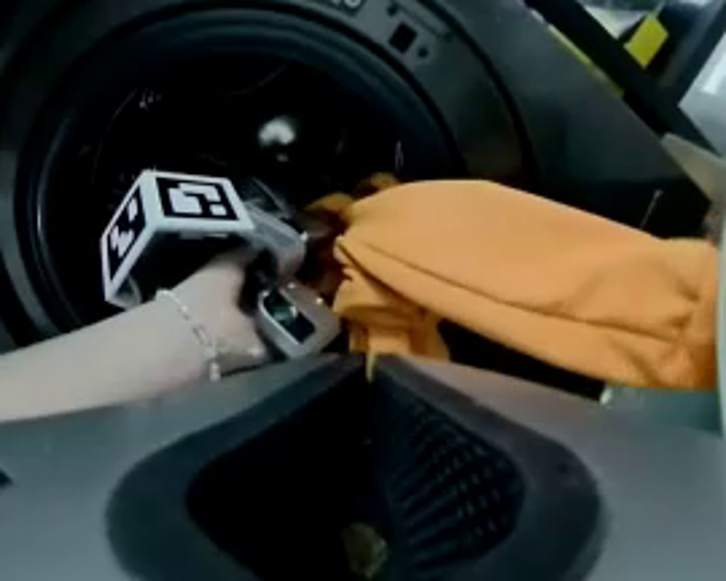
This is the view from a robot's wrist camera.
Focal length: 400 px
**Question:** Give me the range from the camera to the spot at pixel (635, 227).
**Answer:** 37.9 cm

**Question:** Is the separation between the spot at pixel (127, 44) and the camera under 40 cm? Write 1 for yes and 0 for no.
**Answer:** 1

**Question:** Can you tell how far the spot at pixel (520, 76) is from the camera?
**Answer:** 27.9 cm

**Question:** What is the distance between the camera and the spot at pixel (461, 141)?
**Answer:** 30.3 cm

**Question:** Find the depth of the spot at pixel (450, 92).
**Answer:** 28.1 cm

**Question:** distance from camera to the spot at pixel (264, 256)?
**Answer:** 27.3 cm

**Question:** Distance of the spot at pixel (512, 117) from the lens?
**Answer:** 29.7 cm

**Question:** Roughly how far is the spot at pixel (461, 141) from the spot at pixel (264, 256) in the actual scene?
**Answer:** 17.7 cm

